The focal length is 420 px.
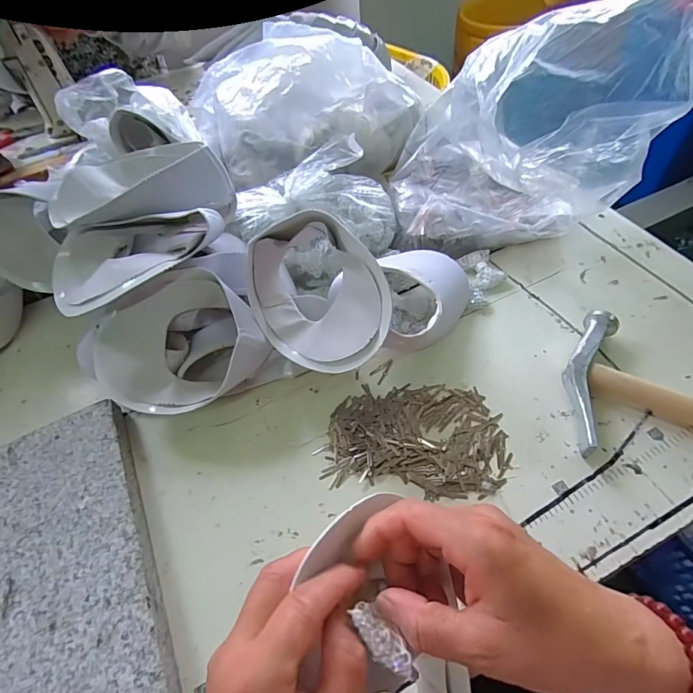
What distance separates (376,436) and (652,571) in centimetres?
85.9

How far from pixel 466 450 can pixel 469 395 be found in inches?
2.20

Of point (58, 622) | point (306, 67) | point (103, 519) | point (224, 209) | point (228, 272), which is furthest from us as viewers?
point (306, 67)

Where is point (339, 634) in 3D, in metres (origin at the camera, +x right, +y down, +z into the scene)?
(-0.003, 0.140, 0.207)

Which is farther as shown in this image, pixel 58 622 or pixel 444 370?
pixel 444 370

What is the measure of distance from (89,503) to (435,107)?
56.0cm

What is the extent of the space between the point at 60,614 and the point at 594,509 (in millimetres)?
401

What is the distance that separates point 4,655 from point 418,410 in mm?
351

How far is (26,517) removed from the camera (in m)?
0.34

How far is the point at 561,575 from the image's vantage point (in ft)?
0.66

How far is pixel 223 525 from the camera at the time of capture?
1.156ft

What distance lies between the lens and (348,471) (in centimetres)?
36.6

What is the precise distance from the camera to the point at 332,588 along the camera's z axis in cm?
21.2

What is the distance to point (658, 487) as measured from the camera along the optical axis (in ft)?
1.09

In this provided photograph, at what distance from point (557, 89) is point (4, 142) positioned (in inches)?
33.51

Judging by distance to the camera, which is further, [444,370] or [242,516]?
[444,370]

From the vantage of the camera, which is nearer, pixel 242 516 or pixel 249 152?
pixel 242 516

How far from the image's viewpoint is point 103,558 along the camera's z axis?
320 millimetres

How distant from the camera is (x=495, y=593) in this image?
0.638ft

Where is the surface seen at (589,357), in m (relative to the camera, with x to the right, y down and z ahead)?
(0.217, 0.010, 0.377)

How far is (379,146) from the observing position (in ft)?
1.83

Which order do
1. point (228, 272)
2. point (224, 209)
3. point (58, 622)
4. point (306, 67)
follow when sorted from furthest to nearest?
point (306, 67)
point (224, 209)
point (228, 272)
point (58, 622)

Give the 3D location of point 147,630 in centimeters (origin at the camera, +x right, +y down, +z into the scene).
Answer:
(-13.6, 19.4, 29.1)
